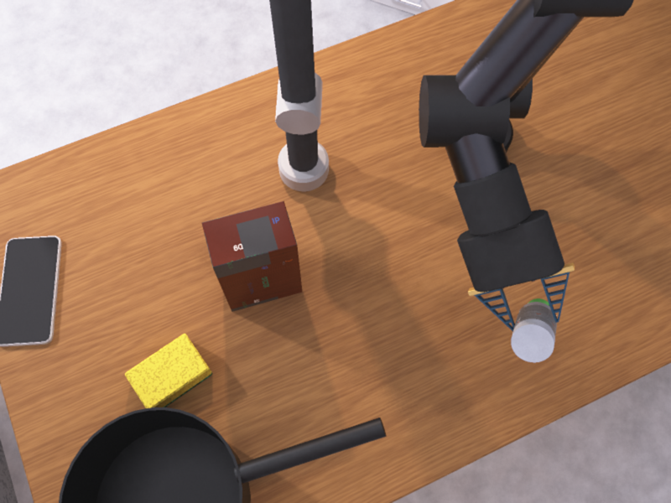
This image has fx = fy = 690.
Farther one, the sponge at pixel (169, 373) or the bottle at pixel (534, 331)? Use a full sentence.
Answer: When the sponge at pixel (169, 373) and the bottle at pixel (534, 331) are compared by camera distance, the farther is the sponge.
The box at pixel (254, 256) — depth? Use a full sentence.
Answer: From the viewpoint of this photo, the box at pixel (254, 256) is 0.805 m away.
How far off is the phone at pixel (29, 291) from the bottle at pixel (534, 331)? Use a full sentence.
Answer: The direct distance between the bottle at pixel (534, 331) and the phone at pixel (29, 291) works out to 0.673 m.
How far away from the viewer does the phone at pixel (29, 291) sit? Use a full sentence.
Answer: The distance between the camera and the phone at pixel (29, 291) comes out to 0.957 m.
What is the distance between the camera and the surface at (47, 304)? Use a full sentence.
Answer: Looking through the camera, the surface at (47, 304) is about 0.950 m away.
